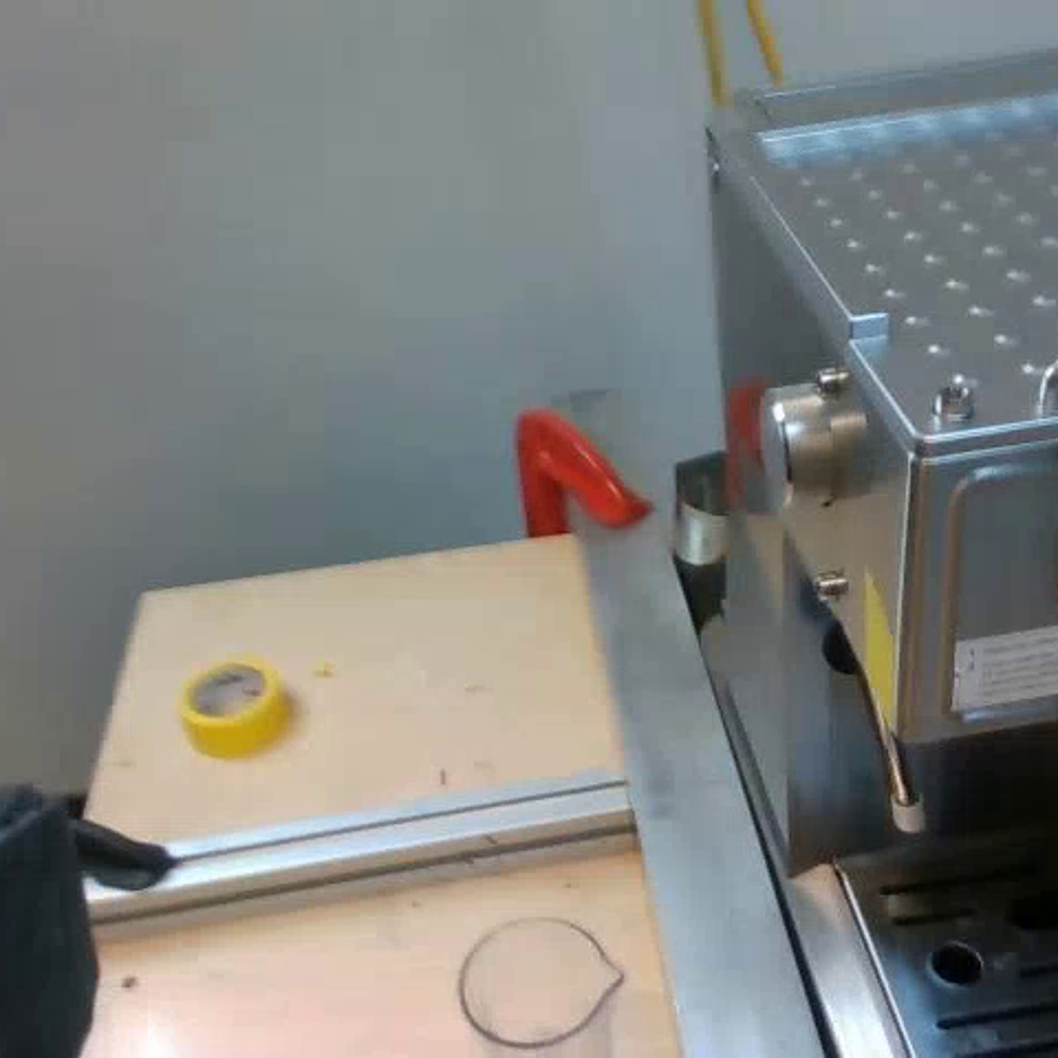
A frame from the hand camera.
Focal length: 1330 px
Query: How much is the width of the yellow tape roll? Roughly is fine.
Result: Close to 0.06 m.
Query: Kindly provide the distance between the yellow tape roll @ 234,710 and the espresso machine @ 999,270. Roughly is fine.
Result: Roughly 0.50 m in a straight line.
